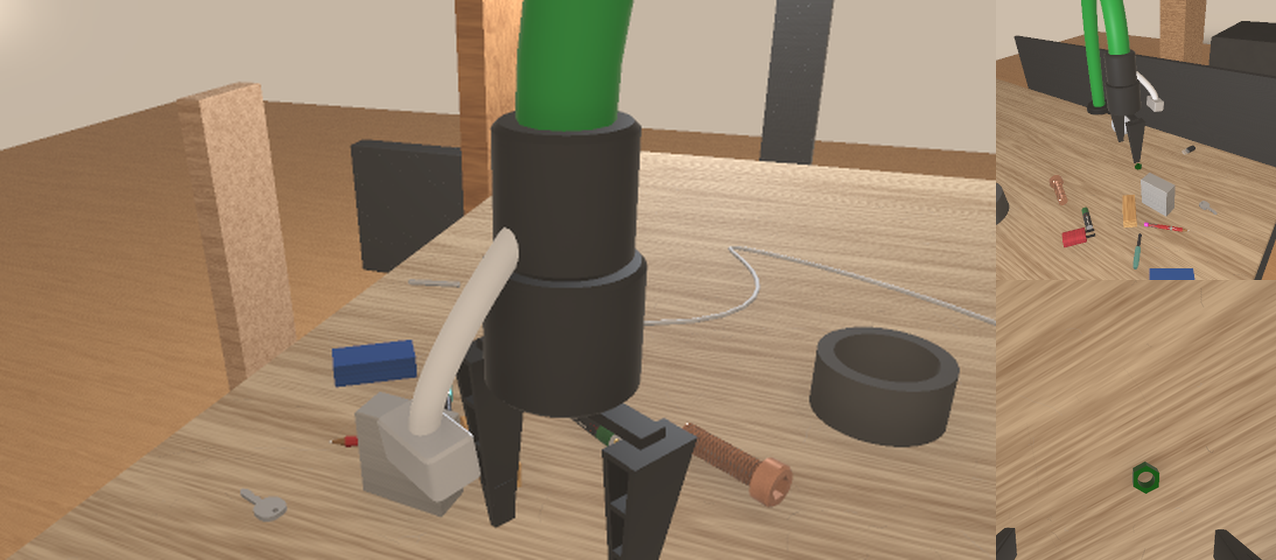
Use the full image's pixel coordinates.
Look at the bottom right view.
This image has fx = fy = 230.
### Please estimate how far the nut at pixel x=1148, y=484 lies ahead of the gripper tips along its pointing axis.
About 4.1 centimetres along the axis.

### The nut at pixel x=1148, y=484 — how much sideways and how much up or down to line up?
Move 2.2 centimetres right and 1.1 centimetres up to align with the nut at pixel x=1148, y=484.

